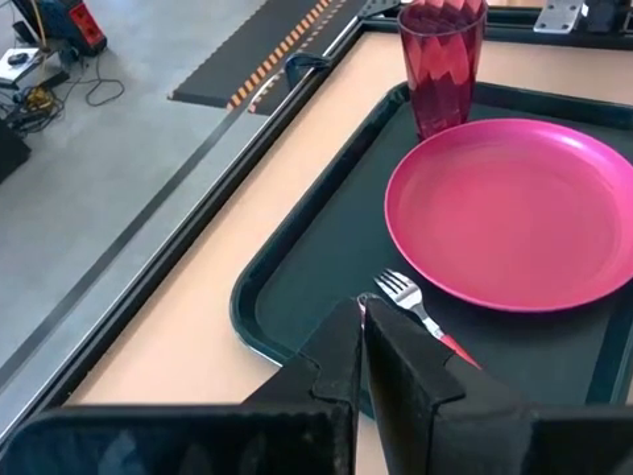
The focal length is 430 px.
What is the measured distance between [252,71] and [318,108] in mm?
1890

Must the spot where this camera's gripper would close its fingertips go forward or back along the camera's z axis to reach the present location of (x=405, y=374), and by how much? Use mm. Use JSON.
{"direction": "back", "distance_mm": 40}

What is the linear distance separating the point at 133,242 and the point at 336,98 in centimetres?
143.7

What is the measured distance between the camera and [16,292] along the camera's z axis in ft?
5.983

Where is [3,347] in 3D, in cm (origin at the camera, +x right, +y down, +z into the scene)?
(-122.7, 43.2, 166.9)

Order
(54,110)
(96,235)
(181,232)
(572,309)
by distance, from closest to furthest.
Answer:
(572,309), (181,232), (96,235), (54,110)

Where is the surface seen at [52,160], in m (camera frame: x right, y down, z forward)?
(-1.446, -0.421, 2.343)

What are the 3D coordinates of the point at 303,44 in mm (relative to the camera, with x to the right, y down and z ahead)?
(-70, -1078, 2388)

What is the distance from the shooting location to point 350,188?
20.88 inches

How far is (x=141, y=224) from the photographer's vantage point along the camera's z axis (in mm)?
1868

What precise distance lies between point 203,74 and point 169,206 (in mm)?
986

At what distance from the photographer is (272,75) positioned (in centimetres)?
227.8

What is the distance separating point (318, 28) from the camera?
2444 millimetres

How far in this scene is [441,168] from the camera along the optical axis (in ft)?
1.647

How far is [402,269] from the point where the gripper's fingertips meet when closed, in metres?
0.343

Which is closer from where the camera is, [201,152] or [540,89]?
[540,89]

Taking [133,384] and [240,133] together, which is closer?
[133,384]

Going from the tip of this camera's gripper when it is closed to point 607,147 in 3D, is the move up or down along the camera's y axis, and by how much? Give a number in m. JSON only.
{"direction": "up", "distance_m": 0.114}

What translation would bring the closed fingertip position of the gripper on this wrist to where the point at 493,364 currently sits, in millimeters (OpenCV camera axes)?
(143, 91, 259)

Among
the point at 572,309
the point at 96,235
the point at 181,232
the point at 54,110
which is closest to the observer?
the point at 572,309

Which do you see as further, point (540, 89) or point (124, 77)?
point (124, 77)

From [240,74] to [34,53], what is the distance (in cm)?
148.4

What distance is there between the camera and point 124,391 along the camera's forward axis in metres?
0.437

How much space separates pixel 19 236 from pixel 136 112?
34.99 inches

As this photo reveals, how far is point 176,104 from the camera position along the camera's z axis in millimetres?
2357

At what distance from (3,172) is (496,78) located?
103.84 inches

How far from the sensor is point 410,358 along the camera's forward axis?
71 mm
